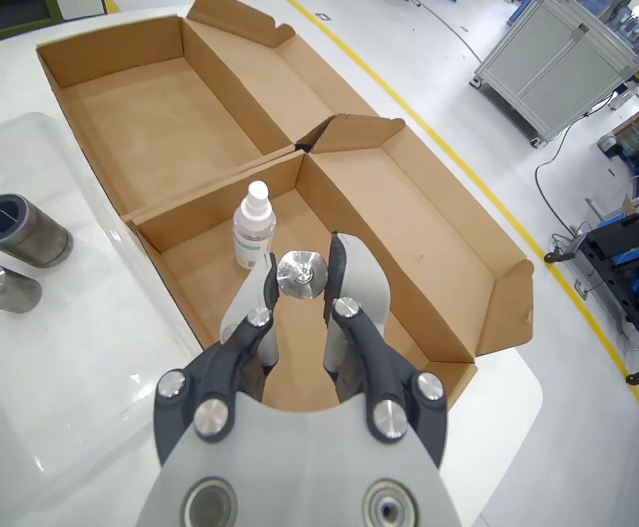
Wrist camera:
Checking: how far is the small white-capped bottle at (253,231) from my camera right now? About 21.0 cm from the camera.
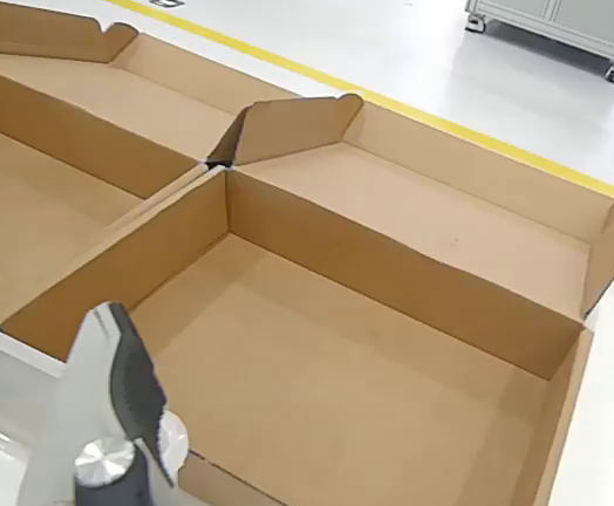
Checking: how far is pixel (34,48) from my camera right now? About 68.0 cm from the camera.
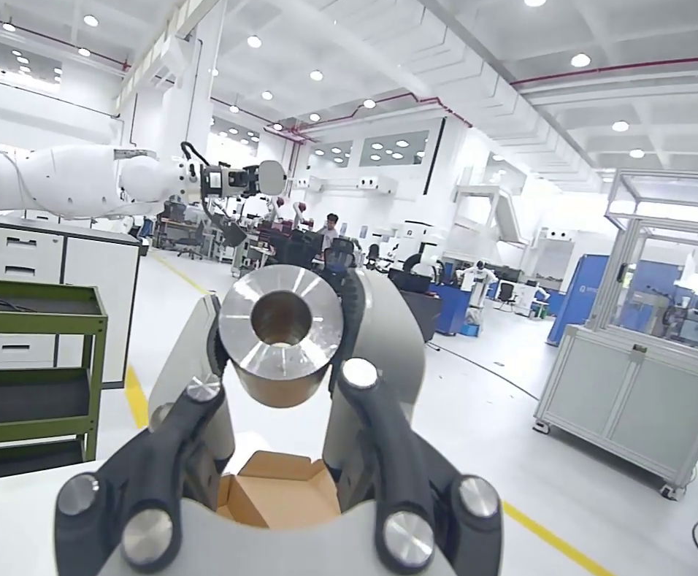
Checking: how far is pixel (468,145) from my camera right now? About 632.1 cm from the camera.
